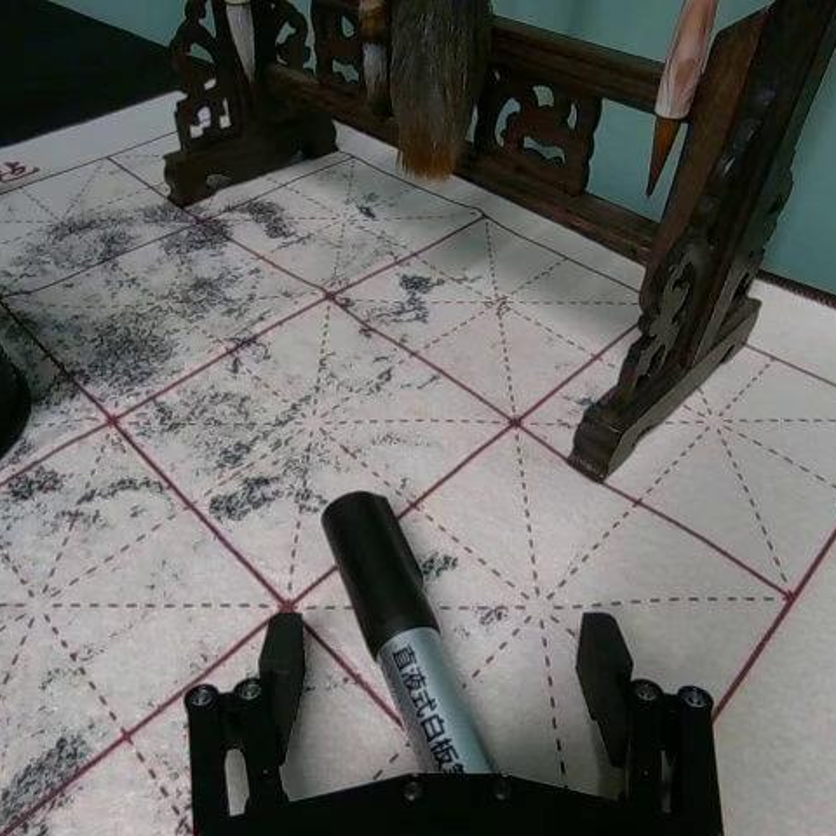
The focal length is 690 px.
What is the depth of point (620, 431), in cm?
21.4
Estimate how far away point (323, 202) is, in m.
0.357
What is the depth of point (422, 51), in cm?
21.6
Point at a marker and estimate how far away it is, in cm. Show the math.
Position in the image: (377, 566)
Endpoints: (369, 652), (437, 626)
Apparent span = sqrt((437 - 369)^2 + (652 - 626)^2) = 73 px
Actual span ≈ 1.9 cm
Distance = focal length * actual span / apparent span = 690 * 1.9 / 73 = 18.0 cm
